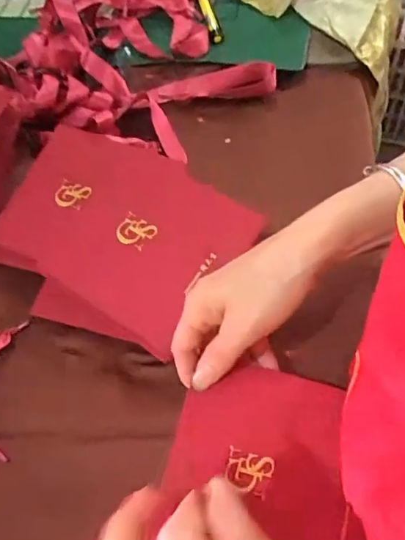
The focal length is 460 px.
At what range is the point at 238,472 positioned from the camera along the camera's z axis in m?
0.294

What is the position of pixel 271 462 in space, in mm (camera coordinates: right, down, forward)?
(44, 125, 298)

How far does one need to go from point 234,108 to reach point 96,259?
0.224 metres

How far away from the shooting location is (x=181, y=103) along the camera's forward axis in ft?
1.591

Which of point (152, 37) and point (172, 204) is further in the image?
point (152, 37)

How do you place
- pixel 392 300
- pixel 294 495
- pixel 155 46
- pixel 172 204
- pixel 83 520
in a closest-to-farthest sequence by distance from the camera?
pixel 392 300 → pixel 294 495 → pixel 83 520 → pixel 172 204 → pixel 155 46

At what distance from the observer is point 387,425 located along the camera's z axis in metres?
0.242

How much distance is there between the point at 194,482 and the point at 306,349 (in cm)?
13.2

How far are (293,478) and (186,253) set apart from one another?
0.604 feet

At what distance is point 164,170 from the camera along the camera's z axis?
0.419 m

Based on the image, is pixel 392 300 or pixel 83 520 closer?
pixel 392 300

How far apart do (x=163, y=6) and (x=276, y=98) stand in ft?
0.601

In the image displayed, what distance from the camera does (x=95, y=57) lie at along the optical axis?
478 millimetres

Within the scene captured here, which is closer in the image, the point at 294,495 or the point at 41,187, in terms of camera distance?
the point at 294,495

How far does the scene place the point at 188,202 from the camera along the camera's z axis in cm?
39.8

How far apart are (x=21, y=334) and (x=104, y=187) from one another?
150 millimetres

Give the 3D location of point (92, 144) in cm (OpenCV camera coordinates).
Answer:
(-10.8, -12.2, 45.6)

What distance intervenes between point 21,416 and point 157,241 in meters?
0.176

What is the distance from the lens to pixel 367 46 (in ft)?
1.606

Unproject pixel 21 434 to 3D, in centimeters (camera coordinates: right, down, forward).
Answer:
(-14.0, 12.8, 35.4)

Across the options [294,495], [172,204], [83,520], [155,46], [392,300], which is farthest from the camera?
[155,46]

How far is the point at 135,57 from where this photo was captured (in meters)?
0.524

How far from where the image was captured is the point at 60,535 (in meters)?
0.322
